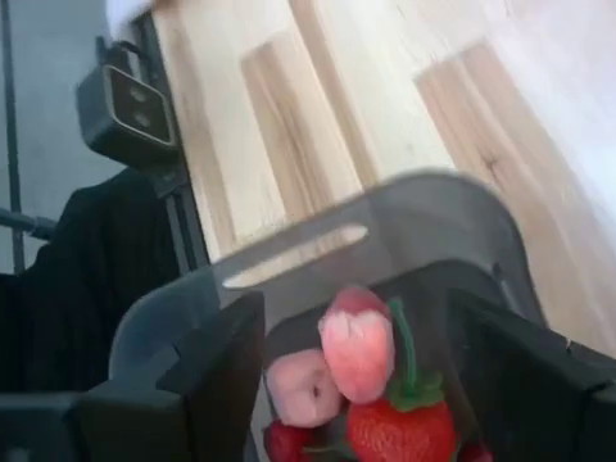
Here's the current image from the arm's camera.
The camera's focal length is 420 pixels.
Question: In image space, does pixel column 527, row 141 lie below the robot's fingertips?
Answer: No

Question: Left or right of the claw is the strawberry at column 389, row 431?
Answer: Right

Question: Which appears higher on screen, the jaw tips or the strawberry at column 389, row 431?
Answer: The jaw tips

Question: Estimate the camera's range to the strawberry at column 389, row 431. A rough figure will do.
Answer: 6 in

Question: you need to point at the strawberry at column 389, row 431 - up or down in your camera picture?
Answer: Down

